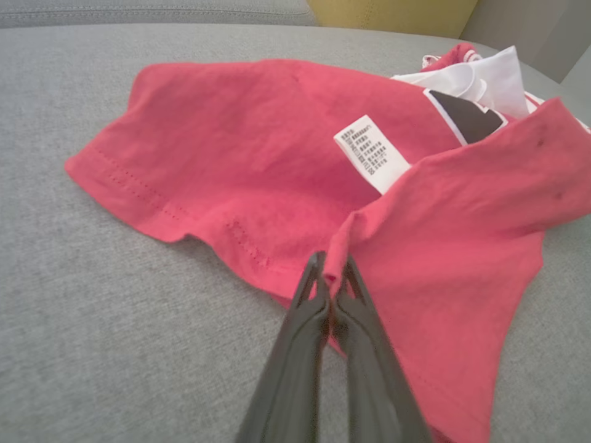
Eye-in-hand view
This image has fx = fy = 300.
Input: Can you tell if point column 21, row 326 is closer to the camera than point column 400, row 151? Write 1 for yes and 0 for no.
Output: 1
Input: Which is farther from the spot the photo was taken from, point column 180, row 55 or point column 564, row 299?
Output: point column 180, row 55
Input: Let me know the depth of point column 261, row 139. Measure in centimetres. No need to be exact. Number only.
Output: 14
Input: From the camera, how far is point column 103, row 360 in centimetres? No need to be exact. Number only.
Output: 10
